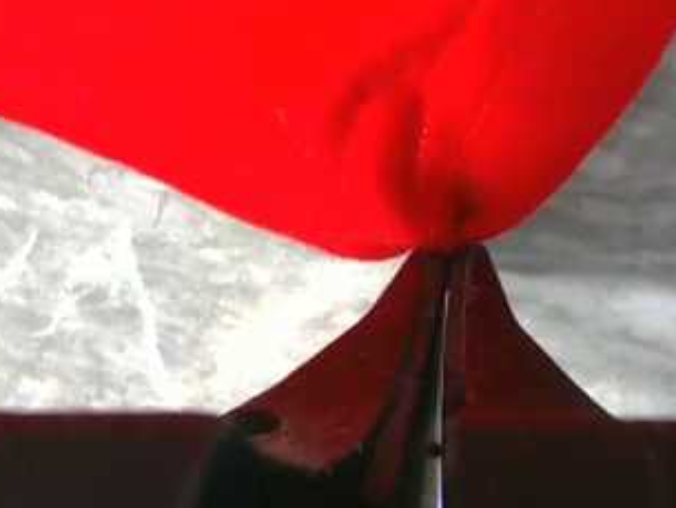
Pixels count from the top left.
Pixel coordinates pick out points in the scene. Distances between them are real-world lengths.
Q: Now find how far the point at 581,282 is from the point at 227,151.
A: 6.5 centimetres
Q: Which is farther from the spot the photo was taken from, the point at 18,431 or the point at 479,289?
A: The point at 479,289
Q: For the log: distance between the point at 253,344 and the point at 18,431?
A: 16.7 centimetres
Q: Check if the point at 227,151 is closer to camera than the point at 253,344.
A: Yes
